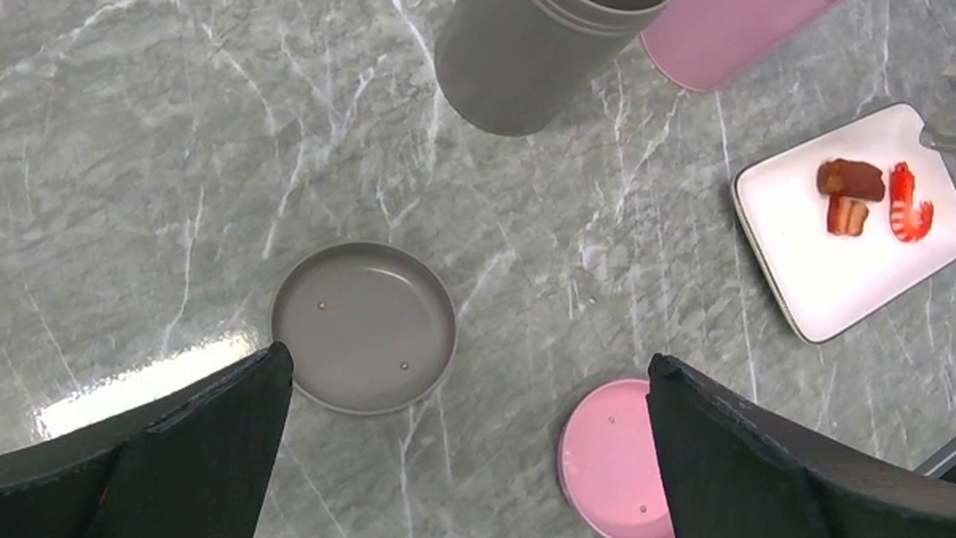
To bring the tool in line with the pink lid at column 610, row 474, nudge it right.
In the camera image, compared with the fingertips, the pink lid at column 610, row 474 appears lower.
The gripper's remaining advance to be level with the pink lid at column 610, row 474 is 10 cm.
